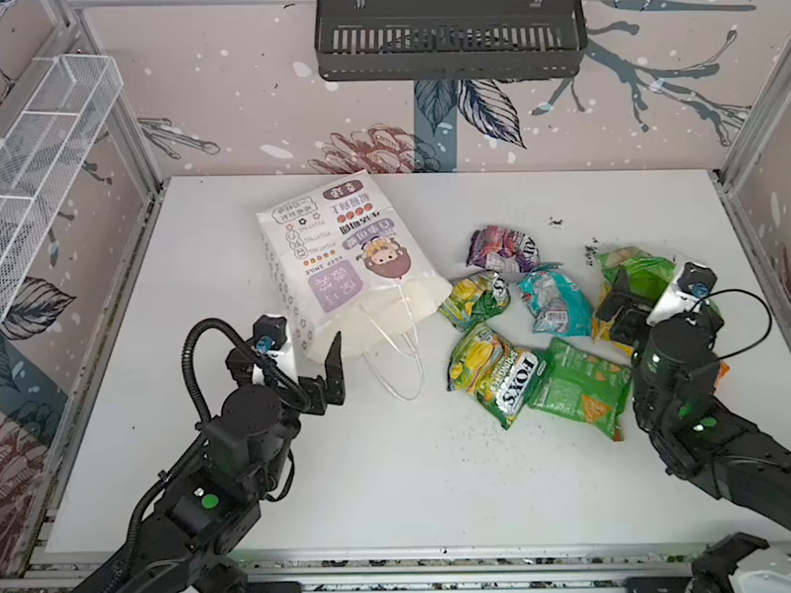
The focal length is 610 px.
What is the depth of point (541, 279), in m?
1.01
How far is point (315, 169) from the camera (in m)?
1.25
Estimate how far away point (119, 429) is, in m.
0.90
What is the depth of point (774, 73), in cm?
107.3
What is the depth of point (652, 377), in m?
0.64
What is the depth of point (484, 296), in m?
0.98
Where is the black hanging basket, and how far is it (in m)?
(355, 38), 0.950 m
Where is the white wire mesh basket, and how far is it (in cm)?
(76, 93), 93.3 cm
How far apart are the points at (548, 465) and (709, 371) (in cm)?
34.4
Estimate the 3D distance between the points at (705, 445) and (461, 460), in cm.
35.9
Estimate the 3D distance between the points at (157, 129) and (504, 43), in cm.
67.9
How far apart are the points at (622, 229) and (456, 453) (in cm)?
54.2
